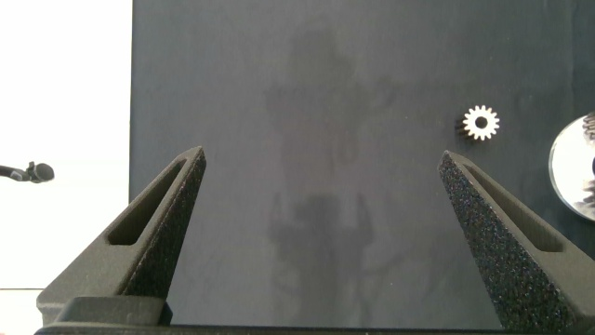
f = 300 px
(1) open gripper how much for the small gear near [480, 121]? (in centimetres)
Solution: 4.0cm.
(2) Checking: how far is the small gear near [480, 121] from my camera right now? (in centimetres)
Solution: 37.2cm.
